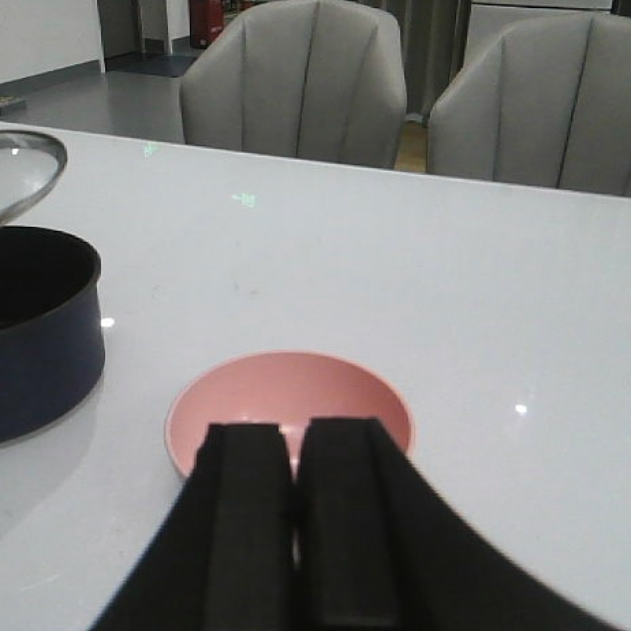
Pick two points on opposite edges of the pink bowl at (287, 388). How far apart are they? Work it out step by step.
Real size ≈ 13.5 cm
Opposite edges: (169, 415), (406, 406)
Size in the image = √((406 − 169)² + (415 − 406)²) = 237 px
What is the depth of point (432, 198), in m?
0.83
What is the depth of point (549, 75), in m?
1.25
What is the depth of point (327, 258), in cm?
68.4
